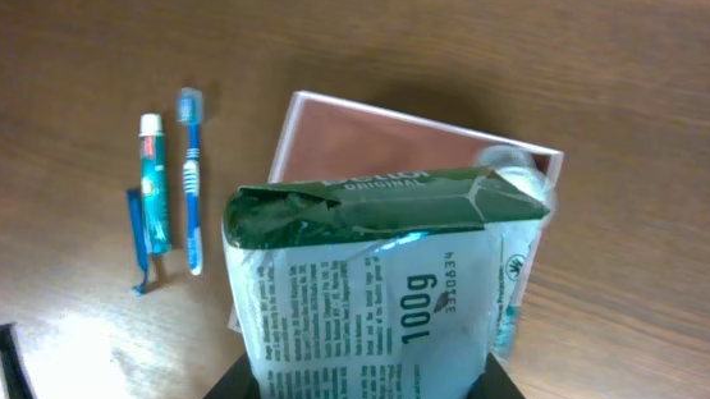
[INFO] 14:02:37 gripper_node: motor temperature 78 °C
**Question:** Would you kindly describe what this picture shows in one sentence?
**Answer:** A green and white packet is held close to the camera above a brown wooden surface, with a toothbrush, a small tube, a blue item and a reddish-brown rectangular object with pale edges behind it.

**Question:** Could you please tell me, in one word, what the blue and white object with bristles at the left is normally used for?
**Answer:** Toothbrushing

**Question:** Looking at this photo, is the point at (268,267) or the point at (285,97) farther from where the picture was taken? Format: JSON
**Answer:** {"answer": "point at (285,97)"}

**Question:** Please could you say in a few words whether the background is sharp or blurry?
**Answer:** It is somewhat blurry.

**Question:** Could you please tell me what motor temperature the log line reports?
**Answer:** 78 °C

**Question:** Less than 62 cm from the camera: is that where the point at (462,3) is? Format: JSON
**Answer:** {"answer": true}

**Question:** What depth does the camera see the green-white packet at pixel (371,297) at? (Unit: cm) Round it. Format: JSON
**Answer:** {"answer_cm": 6}

